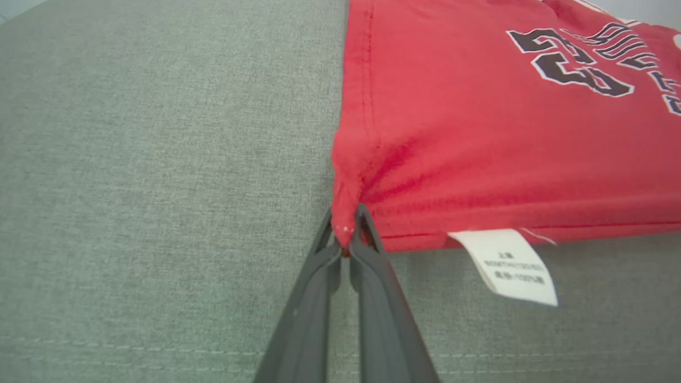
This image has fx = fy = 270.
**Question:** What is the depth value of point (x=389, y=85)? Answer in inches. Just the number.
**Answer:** 7

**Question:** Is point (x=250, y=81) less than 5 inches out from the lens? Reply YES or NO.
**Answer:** NO

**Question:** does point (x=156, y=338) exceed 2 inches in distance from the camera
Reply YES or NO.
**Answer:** YES

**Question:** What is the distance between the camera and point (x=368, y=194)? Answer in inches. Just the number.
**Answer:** 5

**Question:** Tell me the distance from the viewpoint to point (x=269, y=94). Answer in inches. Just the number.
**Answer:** 6

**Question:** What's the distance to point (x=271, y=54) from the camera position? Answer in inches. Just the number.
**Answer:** 7

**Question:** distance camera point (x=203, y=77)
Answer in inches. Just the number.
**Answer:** 6

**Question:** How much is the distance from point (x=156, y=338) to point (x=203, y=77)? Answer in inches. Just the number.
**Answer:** 5

